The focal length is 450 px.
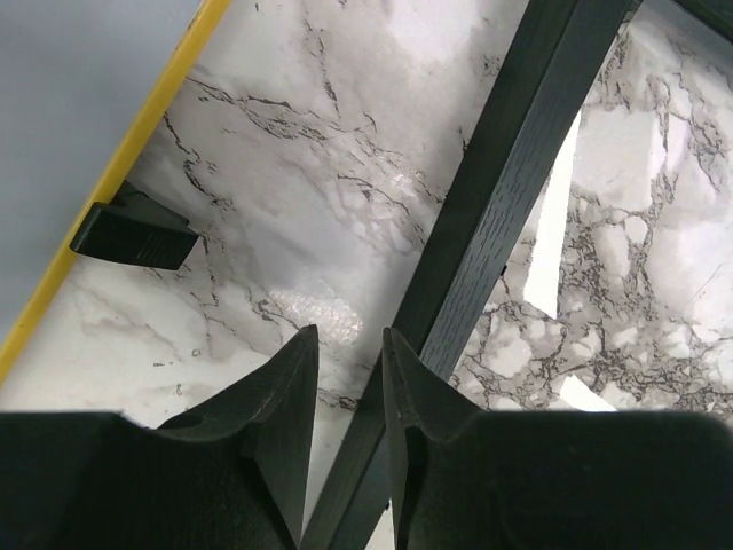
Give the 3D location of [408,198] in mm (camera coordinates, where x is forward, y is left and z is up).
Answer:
(165, -14, 30)

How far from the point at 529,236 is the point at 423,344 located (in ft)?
0.22

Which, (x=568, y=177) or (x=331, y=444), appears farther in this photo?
(x=331, y=444)

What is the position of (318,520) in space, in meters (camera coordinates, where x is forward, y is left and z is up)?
(0.211, 0.024, -0.114)

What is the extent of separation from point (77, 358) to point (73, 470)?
5.80 inches

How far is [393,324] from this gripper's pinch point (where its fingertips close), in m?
0.04

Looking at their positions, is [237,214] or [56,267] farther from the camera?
[237,214]

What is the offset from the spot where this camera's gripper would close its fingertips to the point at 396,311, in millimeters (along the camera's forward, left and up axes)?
(36, -18, 6)

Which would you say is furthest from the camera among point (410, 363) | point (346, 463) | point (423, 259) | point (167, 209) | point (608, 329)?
point (608, 329)

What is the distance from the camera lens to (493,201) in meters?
0.15

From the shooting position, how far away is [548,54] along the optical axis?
0.14m

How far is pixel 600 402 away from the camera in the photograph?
25.0 centimetres

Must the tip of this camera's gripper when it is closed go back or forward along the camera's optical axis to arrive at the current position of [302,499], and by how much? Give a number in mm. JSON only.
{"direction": "back", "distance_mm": 34}

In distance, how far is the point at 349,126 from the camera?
14.8cm

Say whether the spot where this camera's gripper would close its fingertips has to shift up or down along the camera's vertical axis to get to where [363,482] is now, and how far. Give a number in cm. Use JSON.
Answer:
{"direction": "down", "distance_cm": 6.7}

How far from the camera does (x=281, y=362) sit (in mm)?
108

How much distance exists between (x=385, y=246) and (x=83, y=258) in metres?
0.10

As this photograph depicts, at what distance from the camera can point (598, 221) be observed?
195 millimetres

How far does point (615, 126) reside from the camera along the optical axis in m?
0.18

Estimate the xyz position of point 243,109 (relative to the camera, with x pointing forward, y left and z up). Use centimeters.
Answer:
(13.7, 3.9, 5.2)

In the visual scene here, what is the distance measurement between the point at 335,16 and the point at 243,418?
118mm

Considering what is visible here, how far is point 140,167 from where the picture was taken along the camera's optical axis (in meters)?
0.14

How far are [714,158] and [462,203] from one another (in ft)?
0.42

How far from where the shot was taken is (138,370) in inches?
6.43

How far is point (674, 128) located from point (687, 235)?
0.06 m

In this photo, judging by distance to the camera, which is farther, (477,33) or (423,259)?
(423,259)

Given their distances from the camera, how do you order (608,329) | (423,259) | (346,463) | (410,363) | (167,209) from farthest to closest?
(608,329)
(346,463)
(423,259)
(167,209)
(410,363)
